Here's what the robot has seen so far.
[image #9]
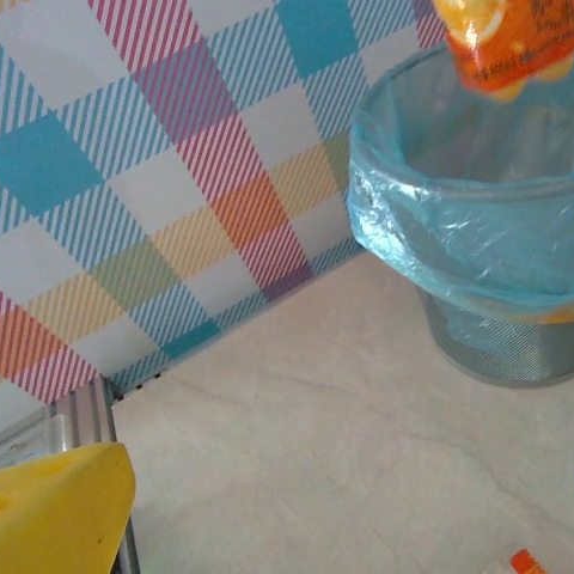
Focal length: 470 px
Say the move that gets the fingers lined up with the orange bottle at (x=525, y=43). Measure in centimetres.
6.7 cm right and 7.8 cm up in the tool frame.

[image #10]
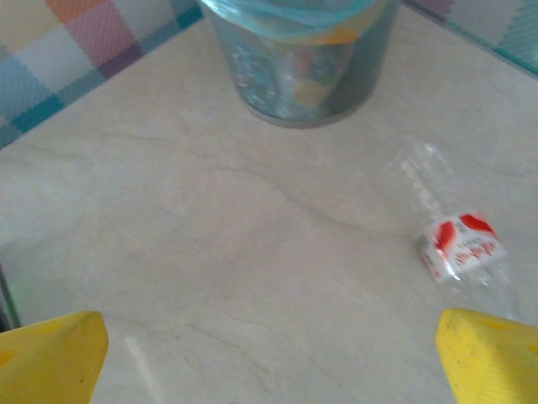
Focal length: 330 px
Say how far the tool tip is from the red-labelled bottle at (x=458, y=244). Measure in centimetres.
27.0 cm, roughly.

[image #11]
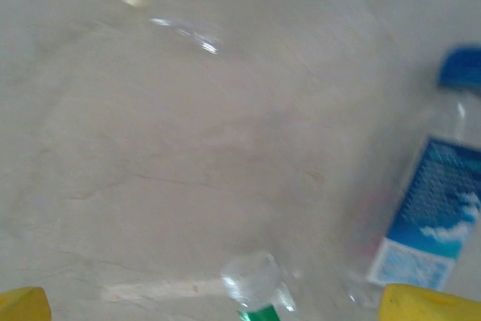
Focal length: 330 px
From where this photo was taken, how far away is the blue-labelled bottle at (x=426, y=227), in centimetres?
Maybe 18.2 cm.

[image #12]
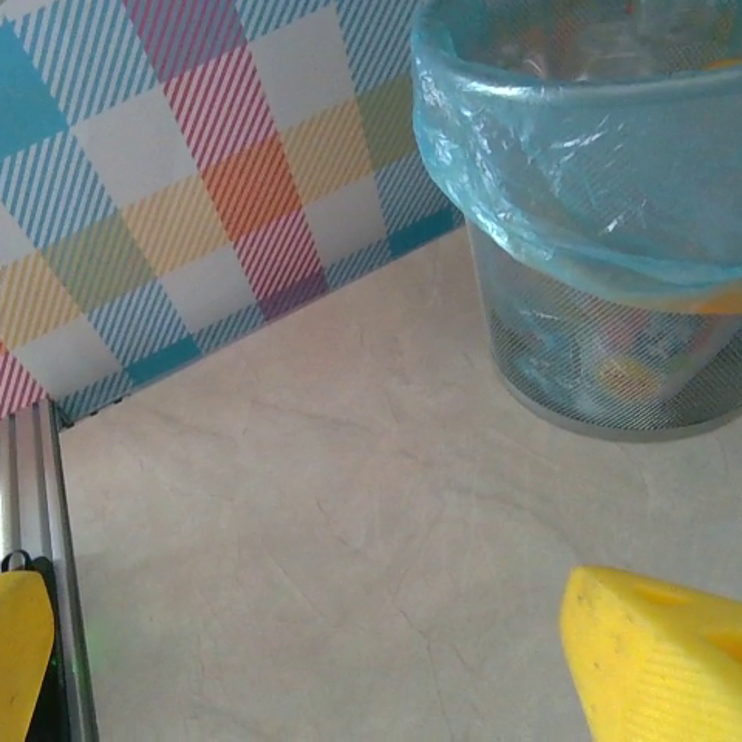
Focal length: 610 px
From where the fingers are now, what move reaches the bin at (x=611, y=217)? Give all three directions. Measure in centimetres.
Shift 15.4 cm right, 1.0 cm up and 23.4 cm forward.

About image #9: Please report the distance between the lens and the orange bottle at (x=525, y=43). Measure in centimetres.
Looks like 18.4 cm.

